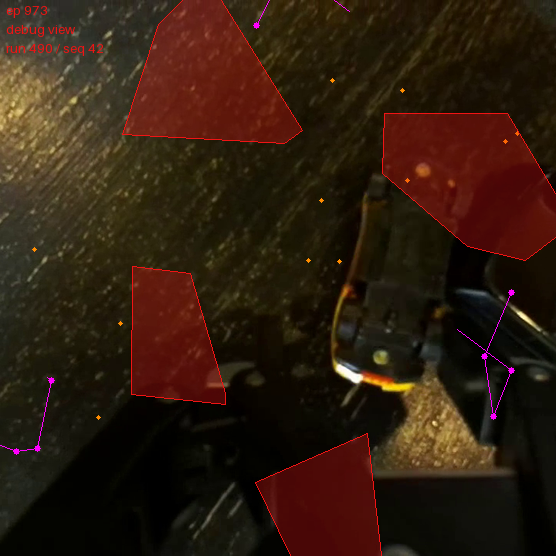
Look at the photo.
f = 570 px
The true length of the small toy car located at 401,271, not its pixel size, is 7.1 cm.
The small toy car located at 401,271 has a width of 2.8 cm.
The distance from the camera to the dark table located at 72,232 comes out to 16.9 cm.
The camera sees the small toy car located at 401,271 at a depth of 17.0 cm.
